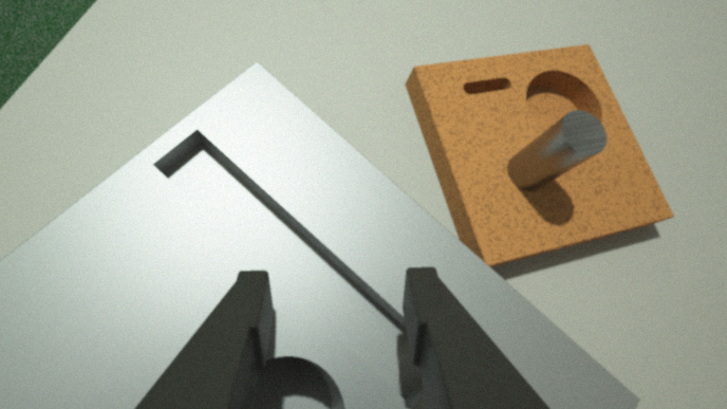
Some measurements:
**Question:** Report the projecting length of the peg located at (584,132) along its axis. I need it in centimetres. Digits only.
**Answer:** 3.7

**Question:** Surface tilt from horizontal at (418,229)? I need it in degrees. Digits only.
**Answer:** 0

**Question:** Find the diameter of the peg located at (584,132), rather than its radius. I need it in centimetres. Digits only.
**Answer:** 1.9

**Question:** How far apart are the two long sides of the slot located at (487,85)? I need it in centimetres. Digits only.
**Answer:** 0.7

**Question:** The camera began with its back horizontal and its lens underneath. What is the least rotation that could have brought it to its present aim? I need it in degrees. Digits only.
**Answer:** 23

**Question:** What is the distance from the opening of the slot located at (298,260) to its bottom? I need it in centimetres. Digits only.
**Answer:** 1.0

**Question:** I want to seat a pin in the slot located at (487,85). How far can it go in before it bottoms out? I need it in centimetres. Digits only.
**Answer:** 1.2

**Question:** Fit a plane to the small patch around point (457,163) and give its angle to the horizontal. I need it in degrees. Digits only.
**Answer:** 1

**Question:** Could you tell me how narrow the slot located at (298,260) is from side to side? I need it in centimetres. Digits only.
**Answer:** 2.0

